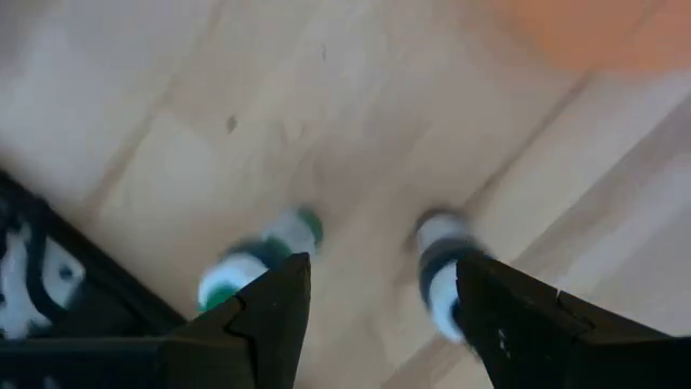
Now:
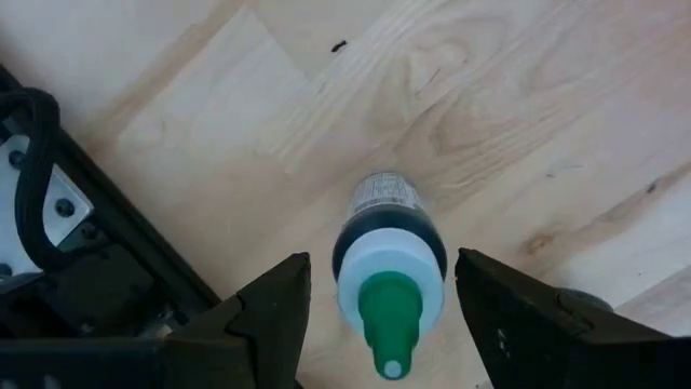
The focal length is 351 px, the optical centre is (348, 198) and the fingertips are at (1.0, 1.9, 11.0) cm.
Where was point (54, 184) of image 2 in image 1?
[56, 256]
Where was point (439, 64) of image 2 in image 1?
[304, 123]
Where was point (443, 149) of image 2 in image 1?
[324, 175]
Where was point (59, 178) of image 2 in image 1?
[59, 252]
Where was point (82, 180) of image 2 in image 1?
[76, 250]
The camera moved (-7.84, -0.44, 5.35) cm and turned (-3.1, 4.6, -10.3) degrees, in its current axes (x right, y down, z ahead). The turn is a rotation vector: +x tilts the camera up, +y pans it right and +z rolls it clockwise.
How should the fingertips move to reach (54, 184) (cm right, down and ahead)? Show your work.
In image 1: (56, 256)
Lens distortion: small
Corrected for the turn = (56, 256) rotated by (3.1, -4.6, 10.3) degrees = (2, 181)
Parallax in x = 2 - 54 = -52 px
Pixels from centre = 2 - 348 = -346 px
Depth = (focal length * move right - pixels from centre * move ahead) / parallax = (351 * (-7.84) - (-346) * 5.35) / (-52) = (-2751.84 - (-1851.1)) / (-52) = -900.74 / (-52) = 17.3 cm
Right of the camera ~ -14.7 cm
Down from the camera ~ -0.7 cm
From the fingertips = (right, down, depth) - fingertips = (-14.7, -0.7, 17.3) - (1.0, 1.9, 11.0) = (-15.7, -2.6, 6.3) cm
Between the fingers? no
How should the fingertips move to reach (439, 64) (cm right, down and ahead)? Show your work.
In image 1: (304, 123)
Lens distortion: small
Corrected for the turn = (304, 123) rotated by (3.1, -4.6, 10.3) degrees = (291, 93)
Parallax in x = 291 - 439 = -148 px
Pixels from centre = 291 - 348 = -57 px
Depth = (focal length * move right - pixels from centre * move ahead) / parallax = (351 * (-7.84) - (-57) * 5.35) / (-148) = (-2751.84 - (-304.95)) / (-148) = -2446.89 / (-148) = 16.5 cm
Right of the camera = (x - centre x) * depth / focal length = (439 - 348) * 16.5 / 351 = 4.3 cm
Down from the camera = (y - centre y) * depth / focal length = (64 - 198) * 16.5 / 351 = -6.3 cm
From the fingertips = (right, down, depth) - fingertips = (4.3, -6.3, 16.5) - (1.0, 1.9, 11.0) = (3.3, -8.2, 5.5) cm
Between the fingers? no
